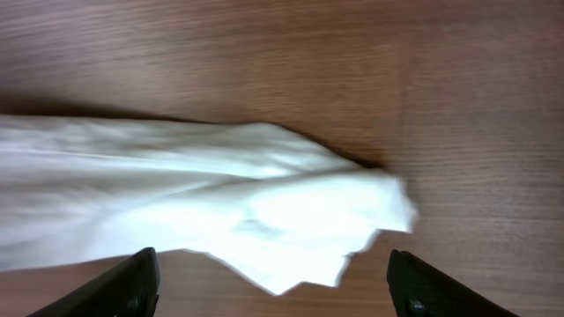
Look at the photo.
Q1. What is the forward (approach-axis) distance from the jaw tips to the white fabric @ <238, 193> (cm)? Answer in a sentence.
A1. The gripper's remaining advance to be level with the white fabric @ <238, 193> is 10.6 cm.

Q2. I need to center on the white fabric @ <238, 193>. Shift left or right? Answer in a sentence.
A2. To grasp the white fabric @ <238, 193>, the jaws have to slide left.

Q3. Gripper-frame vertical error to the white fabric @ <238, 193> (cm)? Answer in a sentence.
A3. The TCP, moving up or down in the gripper's frame to center on the white fabric @ <238, 193>, needs to go 3.9 cm down.

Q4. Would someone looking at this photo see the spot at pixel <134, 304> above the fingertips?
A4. No.

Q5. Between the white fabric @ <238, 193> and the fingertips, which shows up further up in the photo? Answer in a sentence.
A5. The white fabric @ <238, 193> is further up in the photo.

